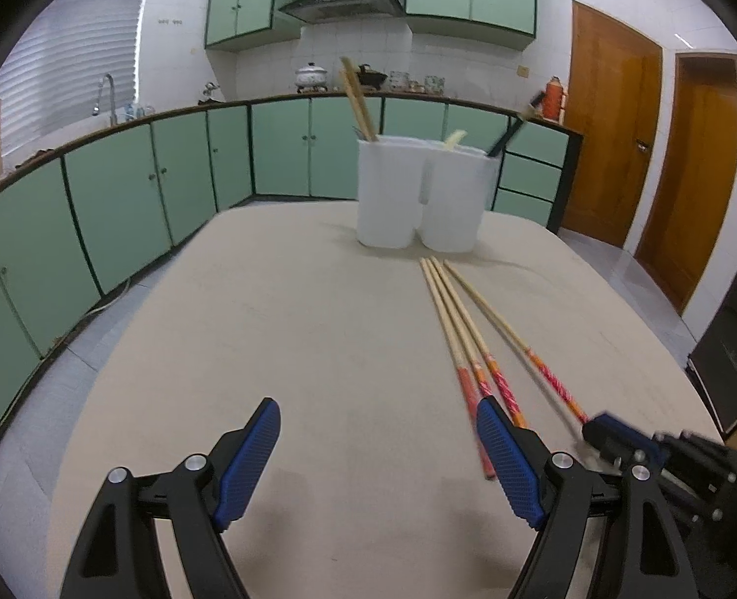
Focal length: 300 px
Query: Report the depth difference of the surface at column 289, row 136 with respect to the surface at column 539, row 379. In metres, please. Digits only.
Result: 1.537
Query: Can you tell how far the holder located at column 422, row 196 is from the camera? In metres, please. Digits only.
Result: 0.308
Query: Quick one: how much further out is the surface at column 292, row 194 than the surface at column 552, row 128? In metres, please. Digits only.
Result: 0.706
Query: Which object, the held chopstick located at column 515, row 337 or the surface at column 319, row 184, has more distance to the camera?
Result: surface at column 319, row 184
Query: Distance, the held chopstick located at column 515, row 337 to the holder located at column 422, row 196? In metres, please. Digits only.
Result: 0.176
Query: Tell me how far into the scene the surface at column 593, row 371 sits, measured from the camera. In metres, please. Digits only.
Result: 0.197
